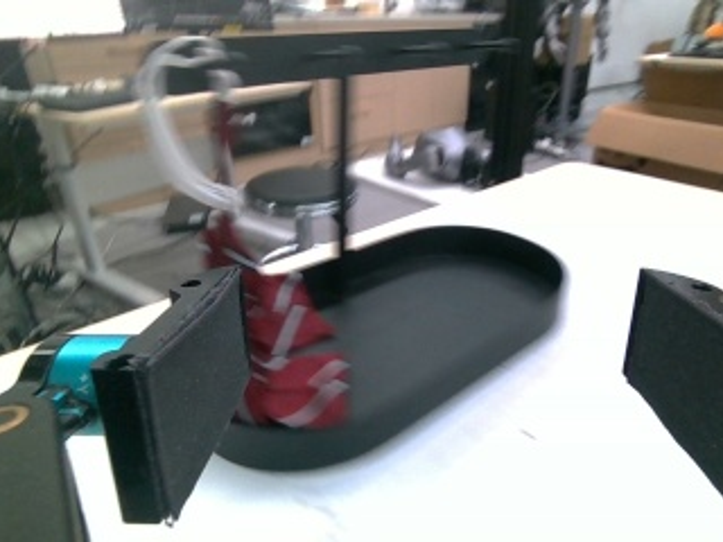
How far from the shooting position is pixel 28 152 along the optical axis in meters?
2.353

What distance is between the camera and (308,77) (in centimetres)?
28.9

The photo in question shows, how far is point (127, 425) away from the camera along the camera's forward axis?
66 mm

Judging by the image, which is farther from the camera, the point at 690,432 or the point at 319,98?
the point at 319,98

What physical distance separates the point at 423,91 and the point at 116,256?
241.2 centimetres

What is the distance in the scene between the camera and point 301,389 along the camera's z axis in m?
0.284

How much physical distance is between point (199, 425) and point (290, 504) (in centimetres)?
17.8

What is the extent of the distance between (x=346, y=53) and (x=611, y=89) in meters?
5.099

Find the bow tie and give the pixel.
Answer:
(288,362)

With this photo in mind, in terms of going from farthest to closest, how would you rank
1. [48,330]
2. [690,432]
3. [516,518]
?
[48,330] → [516,518] → [690,432]

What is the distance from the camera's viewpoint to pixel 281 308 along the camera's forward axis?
1.088 feet

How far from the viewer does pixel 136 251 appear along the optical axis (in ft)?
6.796

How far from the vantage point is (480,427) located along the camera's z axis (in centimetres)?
27.2

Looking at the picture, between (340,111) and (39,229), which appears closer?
(340,111)

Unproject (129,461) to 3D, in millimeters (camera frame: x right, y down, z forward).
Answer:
(-31, 26, 68)

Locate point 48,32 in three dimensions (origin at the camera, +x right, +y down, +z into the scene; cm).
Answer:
(-86.9, -66.5, 140.8)

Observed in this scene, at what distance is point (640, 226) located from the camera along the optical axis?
51.4cm

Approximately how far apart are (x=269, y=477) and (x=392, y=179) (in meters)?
2.635
